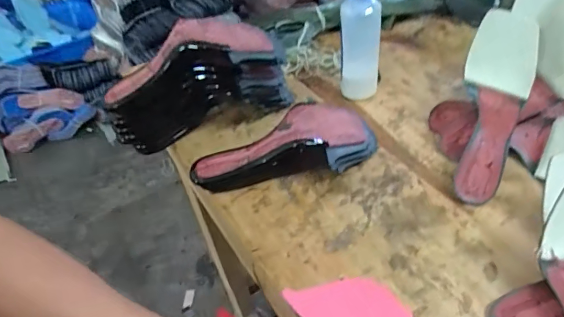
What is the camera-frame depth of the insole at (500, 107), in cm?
51.8
